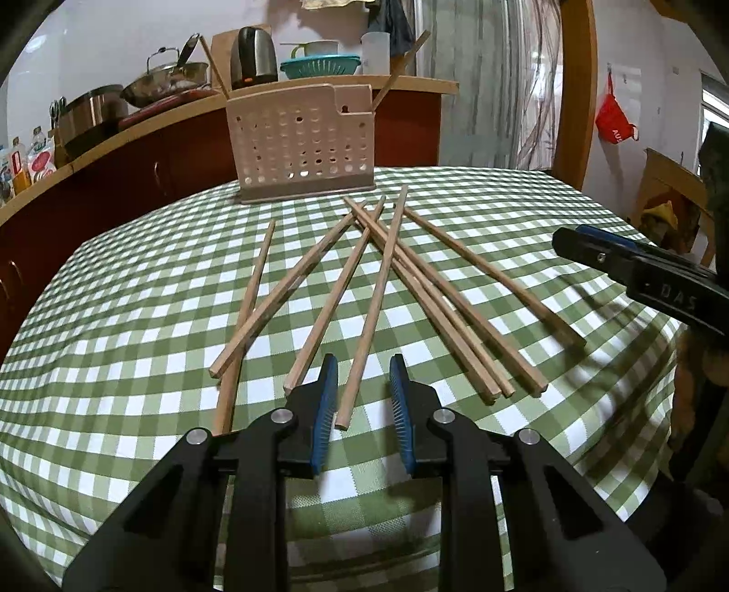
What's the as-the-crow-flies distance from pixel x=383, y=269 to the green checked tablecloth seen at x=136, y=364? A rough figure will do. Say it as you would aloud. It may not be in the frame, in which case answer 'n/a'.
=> one hundred ninety millimetres
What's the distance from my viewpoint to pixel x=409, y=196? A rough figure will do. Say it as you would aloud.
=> three hundred thirty-six millimetres
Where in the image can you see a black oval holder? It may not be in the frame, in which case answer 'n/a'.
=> n/a
